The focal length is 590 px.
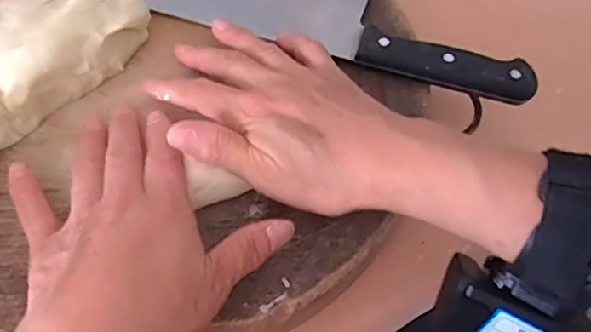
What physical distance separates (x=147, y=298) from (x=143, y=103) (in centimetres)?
14.7

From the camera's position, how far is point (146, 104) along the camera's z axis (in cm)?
34.0

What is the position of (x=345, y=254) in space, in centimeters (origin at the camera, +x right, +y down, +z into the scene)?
(2.6, 4.6, 31.1)

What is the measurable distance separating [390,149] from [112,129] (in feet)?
0.497

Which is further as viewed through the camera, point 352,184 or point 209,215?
point 209,215

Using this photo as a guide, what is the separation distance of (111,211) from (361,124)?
12.5 centimetres

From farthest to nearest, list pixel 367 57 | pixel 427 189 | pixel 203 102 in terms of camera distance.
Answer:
pixel 367 57 → pixel 203 102 → pixel 427 189

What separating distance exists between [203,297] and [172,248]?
0.96 inches

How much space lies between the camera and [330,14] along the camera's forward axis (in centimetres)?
38.6

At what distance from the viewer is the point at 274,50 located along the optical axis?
34.2 centimetres

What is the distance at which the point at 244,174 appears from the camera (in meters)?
0.291

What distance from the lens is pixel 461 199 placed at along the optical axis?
266 millimetres

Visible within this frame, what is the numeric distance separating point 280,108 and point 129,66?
0.404 ft

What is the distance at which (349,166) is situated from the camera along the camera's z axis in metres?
0.285

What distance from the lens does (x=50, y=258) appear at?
0.255 metres

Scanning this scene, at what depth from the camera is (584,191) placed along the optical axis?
25.2 cm

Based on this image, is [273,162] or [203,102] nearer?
[273,162]

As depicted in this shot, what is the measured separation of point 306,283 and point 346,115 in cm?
8.6

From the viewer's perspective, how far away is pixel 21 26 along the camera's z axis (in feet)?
1.012

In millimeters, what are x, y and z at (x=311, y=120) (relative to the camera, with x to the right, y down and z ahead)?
(8, -23, 293)

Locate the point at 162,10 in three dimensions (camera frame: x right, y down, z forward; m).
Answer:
(-0.091, -0.106, 0.390)

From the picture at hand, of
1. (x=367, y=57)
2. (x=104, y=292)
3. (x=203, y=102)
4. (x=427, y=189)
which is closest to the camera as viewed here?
(x=104, y=292)

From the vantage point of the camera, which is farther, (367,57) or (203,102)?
(367,57)
